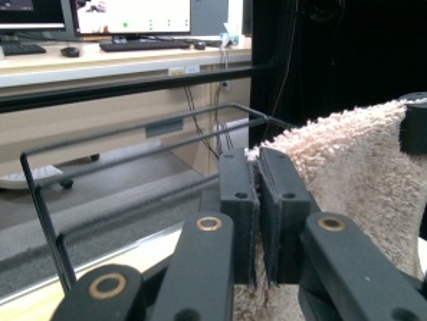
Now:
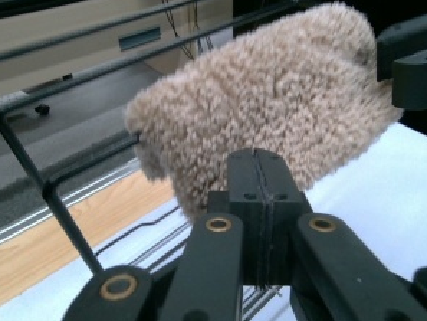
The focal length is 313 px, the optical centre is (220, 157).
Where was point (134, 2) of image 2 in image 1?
[163, 98]
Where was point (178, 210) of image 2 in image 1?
hidden
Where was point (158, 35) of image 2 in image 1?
[181, 125]
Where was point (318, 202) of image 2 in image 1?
hidden
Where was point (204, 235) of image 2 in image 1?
on the gripper
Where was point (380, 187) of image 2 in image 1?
hidden
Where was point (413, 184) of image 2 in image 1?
hidden
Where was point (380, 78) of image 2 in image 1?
moved
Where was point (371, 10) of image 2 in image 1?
hidden
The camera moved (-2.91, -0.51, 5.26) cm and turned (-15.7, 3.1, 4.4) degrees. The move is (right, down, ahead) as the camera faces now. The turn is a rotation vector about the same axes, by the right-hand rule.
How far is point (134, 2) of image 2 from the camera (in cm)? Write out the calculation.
Match in image 1: (163, 98)
Lens distortion: small
Corrected for the turn = (163, 98) rotated by (15.7, -3.1, -4.4) degrees = (130, 6)
Shift in x = 130 − 134 = -4 px, too small to triangulate
Depth by eye ≈ 128.8 cm
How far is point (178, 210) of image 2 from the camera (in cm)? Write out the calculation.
Match in image 1: hidden, so can't triangulate
Depth by eye ≈ 41.0 cm
